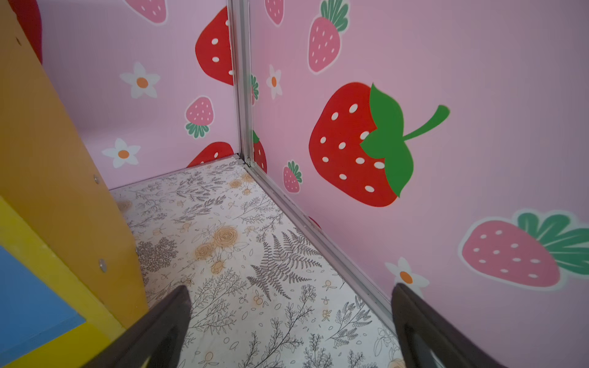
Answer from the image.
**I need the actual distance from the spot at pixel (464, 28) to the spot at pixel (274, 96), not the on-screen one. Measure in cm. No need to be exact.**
32 cm

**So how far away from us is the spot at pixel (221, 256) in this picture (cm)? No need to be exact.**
34 cm

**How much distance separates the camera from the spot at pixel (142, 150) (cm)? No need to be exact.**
46 cm

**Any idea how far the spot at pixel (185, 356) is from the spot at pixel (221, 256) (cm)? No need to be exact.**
12 cm

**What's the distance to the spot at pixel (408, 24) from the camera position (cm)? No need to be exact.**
20 cm

